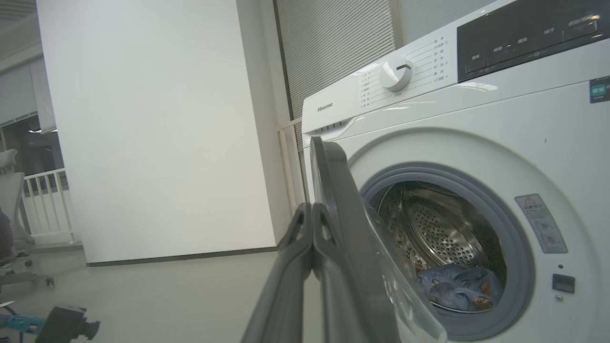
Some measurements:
(1) What is the true 3D distance from the spot at (135, 221) to the spot at (554, 230)?
(A) 0.26 metres (B) 0.54 metres (C) 2.25 metres (D) 1.10 metres
Solution: C
(2) Is the spot at (336, 47) nearer than 0.75 metres to the camera or not?
(A) Yes (B) No
Solution: B
(3) Depth of the spot at (137, 24) from the viewer?
(A) 2.42 metres (B) 0.72 metres (C) 1.61 metres (D) 1.07 metres
Solution: C
(4) Estimate the distance between the camera and the spot at (456, 172).
(A) 0.35 metres (B) 0.72 metres (C) 1.48 metres
Solution: A
(5) Which is nearer to us in this shot, the spot at (98, 79) or the spot at (421, 247)?
(A) the spot at (98, 79) (B) the spot at (421, 247)
Solution: B
(6) What's the camera depth reading for the spot at (135, 221)?
(A) 1.80 metres (B) 2.82 metres (C) 1.15 metres
Solution: A
(7) What's the 3D distance the spot at (98, 79) to the spot at (137, 24)?
(A) 0.91 metres (B) 0.53 metres
Solution: B
